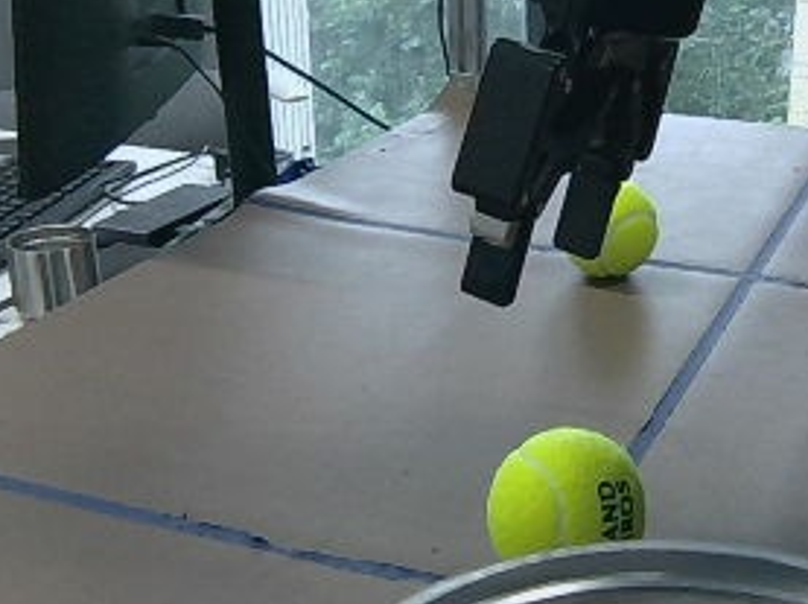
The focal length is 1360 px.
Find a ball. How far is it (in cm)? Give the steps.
Position in the image: (567, 488)
Edges: (489, 498), (636, 477)
Apparent span = sqrt((636 - 489)^2 + (498 - 477)^2) = 148 px
True span ≈ 6.2 cm
Depth = focal length * true span / apparent span = 1360 * 6.2 / 148 = 57.0 cm
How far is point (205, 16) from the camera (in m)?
1.239
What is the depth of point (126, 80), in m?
1.097
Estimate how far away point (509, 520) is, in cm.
56.4
